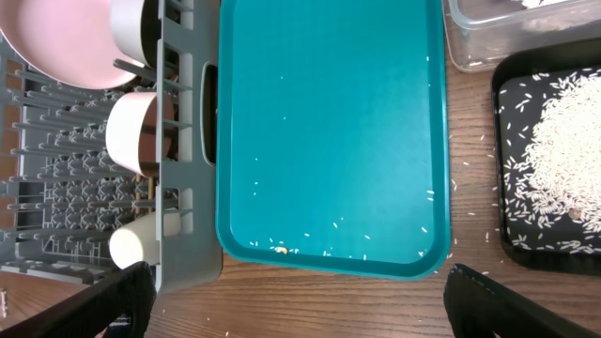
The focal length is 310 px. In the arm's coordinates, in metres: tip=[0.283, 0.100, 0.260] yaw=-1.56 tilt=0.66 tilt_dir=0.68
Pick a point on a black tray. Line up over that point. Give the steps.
Black tray: pixel (551, 60)
Where the gripper would land: (404, 215)
Error right in the image ~ 0.130 m
Error up in the image ~ 0.143 m
Image right, in the arm's axes = (cos(yaw), sin(yaw)) = (cos(-1.56), sin(-1.56)) = (0.011, -1.000)
Image up, in the arm's axes = (-sin(yaw), cos(yaw)) = (1.000, 0.011)
Move = error right * image right + error up * image up = 0.130 * (0.011, -1.000) + 0.143 * (1.000, 0.011) = (0.144, -0.128) m
Target = tip + move = (0.283, 0.100) + (0.144, -0.128) = (0.427, -0.028) m
Length of the move = sqrt(0.144**2 + (-0.128)**2) = 0.193 m
Lined up before the move (within 0.02 m)? 0.193 >= 0.02, so no
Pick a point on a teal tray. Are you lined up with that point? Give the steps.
Teal tray: pixel (332, 141)
Where the gripper would land: (404, 215)
Error right in the image ~ -0.084 m
Error up in the image ~ 0.087 m
Image right, in the arm's axes = (cos(yaw), sin(yaw)) = (cos(-1.56), sin(-1.56)) = (0.011, -1.000)
Image up, in the arm's axes = (-sin(yaw), cos(yaw)) = (1.000, 0.011)
Move = error right * image right + error up * image up = -0.084 * (0.011, -1.000) + 0.087 * (1.000, 0.011) = (0.086, 0.085) m
Target = tip + move = (0.283, 0.100) + (0.086, 0.085) = (0.369, 0.185) m
Length of the move = sqrt(0.086**2 + 0.085**2) = 0.121 m
Lined up (within 0.02 m)? 0.121 >= 0.02, so no
